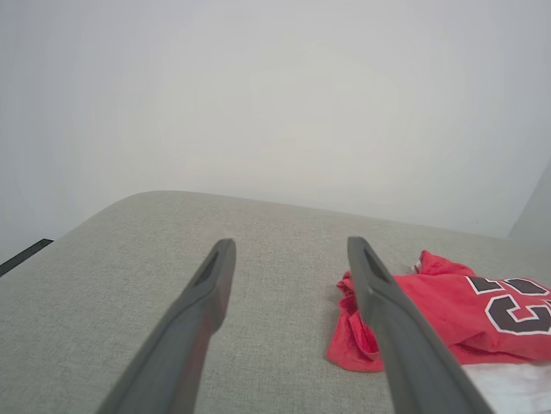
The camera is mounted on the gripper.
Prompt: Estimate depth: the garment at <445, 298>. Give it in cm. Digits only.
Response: 25.1

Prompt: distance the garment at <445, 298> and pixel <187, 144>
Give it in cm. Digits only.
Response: 65.4

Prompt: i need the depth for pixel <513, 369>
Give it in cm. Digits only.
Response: 21.6

